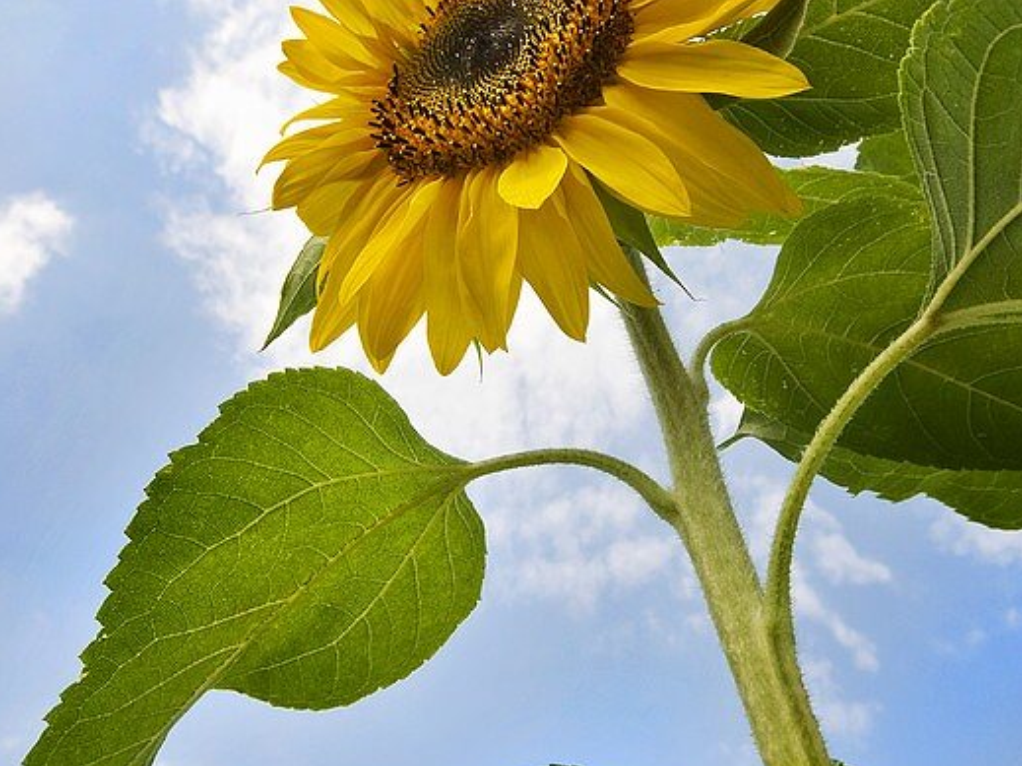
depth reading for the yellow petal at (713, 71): 716 mm
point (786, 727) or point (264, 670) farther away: point (264, 670)
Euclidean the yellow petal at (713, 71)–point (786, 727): 231 mm
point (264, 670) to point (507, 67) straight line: 239 mm
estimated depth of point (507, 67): 768 mm
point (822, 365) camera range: 764 mm
